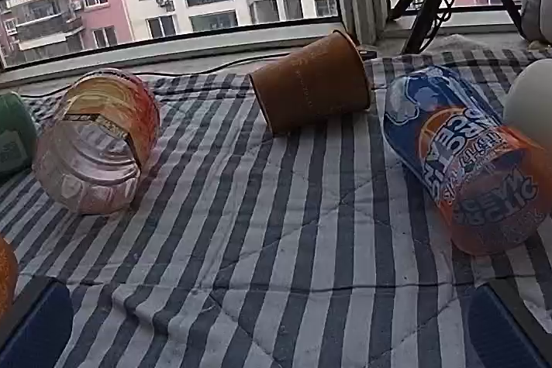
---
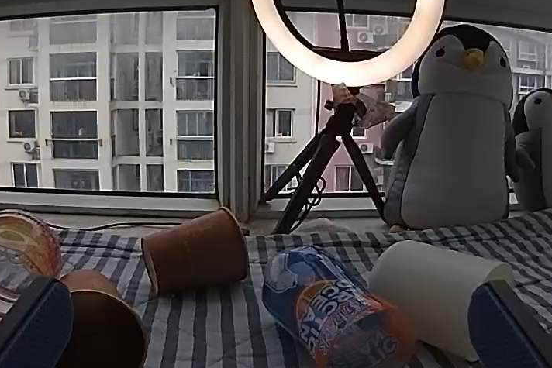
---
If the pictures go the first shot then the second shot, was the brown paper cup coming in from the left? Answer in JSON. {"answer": "no"}
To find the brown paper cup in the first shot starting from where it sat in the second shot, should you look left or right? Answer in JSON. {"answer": "right"}
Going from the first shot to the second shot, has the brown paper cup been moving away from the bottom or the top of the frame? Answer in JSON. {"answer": "the top"}
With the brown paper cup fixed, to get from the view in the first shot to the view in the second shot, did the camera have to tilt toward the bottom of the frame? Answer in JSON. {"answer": "no"}
